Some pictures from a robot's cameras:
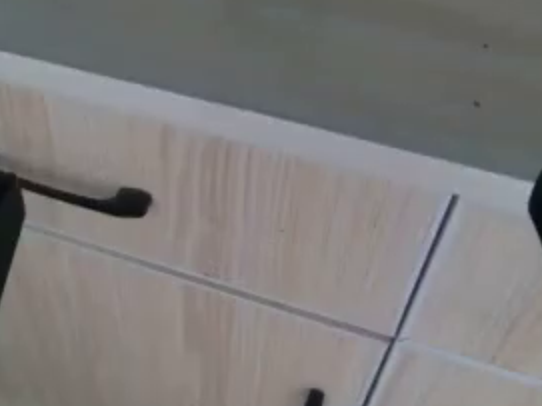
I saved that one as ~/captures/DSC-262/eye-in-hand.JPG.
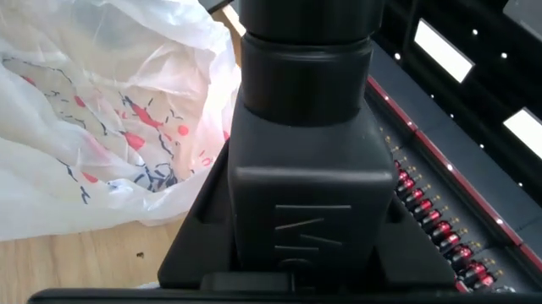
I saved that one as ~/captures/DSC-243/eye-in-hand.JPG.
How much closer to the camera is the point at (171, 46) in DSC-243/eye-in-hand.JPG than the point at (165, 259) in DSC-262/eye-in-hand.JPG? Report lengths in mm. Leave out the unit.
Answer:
66
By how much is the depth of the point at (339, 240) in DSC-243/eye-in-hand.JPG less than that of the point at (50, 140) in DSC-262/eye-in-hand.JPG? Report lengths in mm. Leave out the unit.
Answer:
296
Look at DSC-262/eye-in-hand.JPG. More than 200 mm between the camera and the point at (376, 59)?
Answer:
Yes.
